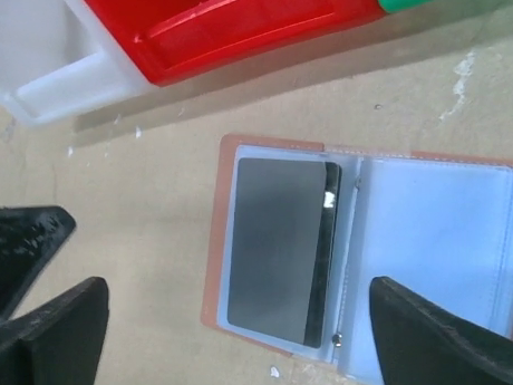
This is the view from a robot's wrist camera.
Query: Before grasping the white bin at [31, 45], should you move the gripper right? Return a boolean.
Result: False
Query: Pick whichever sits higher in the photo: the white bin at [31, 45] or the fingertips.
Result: The white bin at [31, 45] is higher in the photo.
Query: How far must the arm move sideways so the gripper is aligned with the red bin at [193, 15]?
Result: 0.8 in to the left to line up with the red bin at [193, 15].
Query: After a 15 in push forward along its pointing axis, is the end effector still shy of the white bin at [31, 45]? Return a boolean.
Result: False
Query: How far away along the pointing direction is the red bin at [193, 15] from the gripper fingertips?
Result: I'd say 4.9 in.
